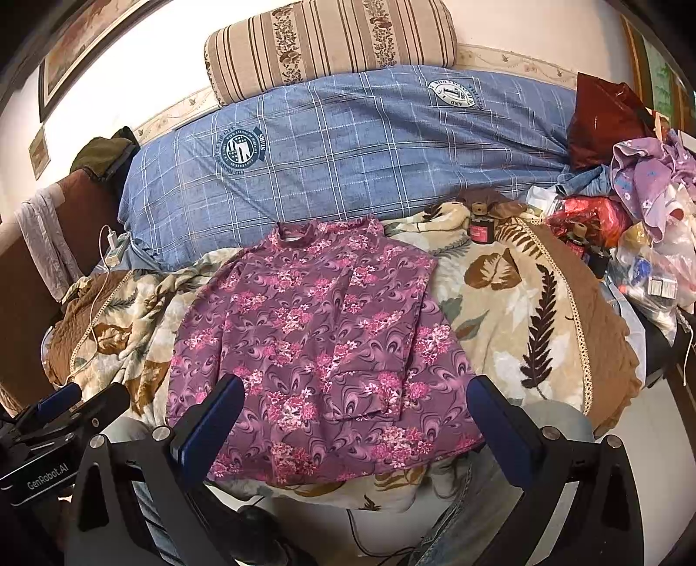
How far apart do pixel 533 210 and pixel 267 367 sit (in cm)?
64.5

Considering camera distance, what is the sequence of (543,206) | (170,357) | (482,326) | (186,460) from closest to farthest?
(186,460), (482,326), (170,357), (543,206)

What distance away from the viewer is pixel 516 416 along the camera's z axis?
0.074 meters

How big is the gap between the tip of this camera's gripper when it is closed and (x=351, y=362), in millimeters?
206

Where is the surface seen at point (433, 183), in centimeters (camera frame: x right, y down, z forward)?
(18.8, -26.9, 57.3)

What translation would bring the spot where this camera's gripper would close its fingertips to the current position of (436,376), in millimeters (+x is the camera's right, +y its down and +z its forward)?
(102, 62, 184)

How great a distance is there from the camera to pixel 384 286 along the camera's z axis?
0.415 m

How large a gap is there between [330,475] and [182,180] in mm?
792

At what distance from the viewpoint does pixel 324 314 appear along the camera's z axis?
40.4 centimetres

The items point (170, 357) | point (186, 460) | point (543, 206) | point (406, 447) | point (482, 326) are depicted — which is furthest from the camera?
point (543, 206)

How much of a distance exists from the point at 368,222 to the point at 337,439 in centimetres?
47.1

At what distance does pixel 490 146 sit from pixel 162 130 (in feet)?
3.795

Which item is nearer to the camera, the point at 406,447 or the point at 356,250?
the point at 406,447

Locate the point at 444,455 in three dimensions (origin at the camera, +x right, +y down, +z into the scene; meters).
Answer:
(0.106, 0.184, 0.259)

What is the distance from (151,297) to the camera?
0.530m

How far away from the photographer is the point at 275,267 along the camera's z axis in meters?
0.539

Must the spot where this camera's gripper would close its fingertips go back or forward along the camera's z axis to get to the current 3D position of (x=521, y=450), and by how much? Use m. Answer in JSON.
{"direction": "back", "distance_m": 0.068}

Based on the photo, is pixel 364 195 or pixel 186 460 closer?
pixel 186 460

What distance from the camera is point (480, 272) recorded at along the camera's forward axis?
1.416 feet

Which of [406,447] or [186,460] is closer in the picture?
[186,460]

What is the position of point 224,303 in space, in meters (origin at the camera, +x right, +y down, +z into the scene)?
(-0.249, 0.013, 0.473)

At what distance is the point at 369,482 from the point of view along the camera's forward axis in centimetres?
31.2

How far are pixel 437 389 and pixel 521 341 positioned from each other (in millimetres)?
147

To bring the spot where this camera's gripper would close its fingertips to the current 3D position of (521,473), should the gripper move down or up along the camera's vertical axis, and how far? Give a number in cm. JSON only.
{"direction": "down", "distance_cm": 1.9}

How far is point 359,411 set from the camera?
11.32 inches

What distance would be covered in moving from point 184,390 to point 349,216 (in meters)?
0.509

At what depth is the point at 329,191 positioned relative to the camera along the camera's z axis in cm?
60.8
